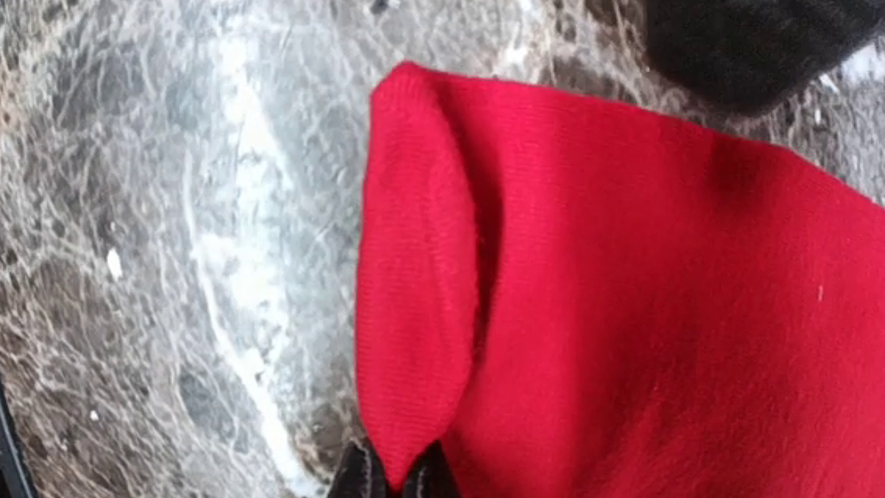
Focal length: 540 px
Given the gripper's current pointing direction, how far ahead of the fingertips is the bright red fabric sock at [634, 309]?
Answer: 1.4 centimetres from the fingertips.
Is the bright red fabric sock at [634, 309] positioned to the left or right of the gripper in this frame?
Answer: Confirmed: right.
